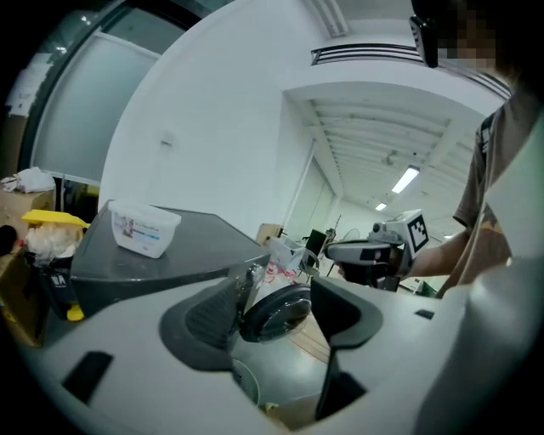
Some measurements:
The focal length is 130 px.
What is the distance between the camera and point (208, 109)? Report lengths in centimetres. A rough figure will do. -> 75 cm
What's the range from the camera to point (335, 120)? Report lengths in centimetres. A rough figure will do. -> 160 cm
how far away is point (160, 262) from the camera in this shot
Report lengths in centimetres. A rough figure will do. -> 22 cm
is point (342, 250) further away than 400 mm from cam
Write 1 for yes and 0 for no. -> 0
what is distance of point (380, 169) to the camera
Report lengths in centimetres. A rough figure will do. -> 223 cm
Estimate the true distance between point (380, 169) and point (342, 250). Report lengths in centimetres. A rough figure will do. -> 322 cm
